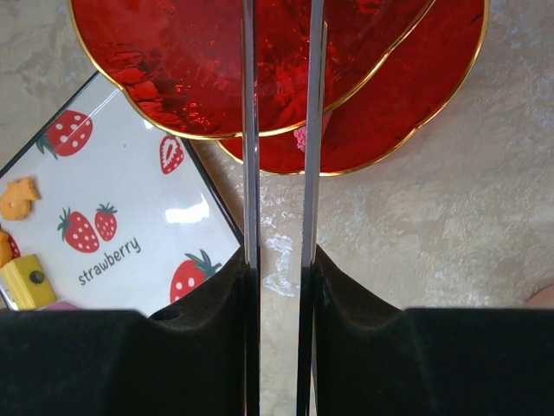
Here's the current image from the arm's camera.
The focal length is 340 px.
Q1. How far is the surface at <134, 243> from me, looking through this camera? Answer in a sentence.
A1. The distance between the lens and the surface at <134, 243> is 369 millimeters.

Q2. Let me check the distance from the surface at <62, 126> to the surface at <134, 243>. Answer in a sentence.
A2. The vector from the surface at <62, 126> to the surface at <134, 243> has a length of 151 millimeters.

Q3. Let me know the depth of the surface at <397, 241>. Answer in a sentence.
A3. Measured from the camera, the surface at <397, 241> is 280 millimeters away.

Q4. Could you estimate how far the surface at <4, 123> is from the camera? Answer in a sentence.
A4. The distance from the camera to the surface at <4, 123> is 412 millimeters.

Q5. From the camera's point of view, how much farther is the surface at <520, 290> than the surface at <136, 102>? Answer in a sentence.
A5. The distance from the camera to the surface at <520, 290> exceeds that to the surface at <136, 102> by 83 millimeters.

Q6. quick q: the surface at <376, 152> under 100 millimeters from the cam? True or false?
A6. false

